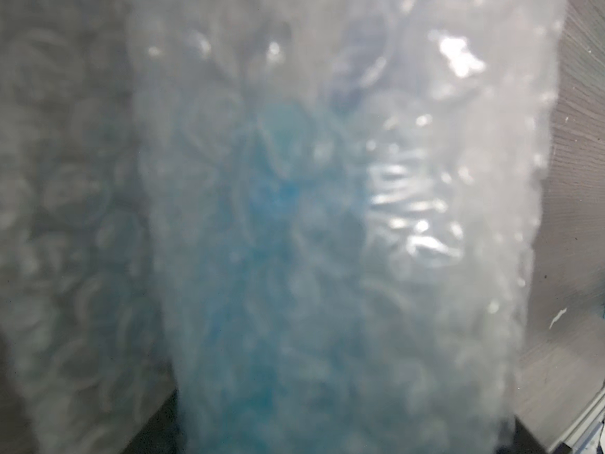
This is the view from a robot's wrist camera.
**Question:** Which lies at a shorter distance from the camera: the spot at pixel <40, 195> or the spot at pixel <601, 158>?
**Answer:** the spot at pixel <40, 195>

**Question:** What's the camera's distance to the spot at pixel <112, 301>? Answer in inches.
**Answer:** 3.2 inches

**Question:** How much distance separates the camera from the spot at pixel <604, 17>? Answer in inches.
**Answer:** 7.6 inches

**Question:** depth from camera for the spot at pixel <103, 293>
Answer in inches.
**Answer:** 3.2 inches

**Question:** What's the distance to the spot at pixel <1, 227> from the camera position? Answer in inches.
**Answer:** 2.6 inches

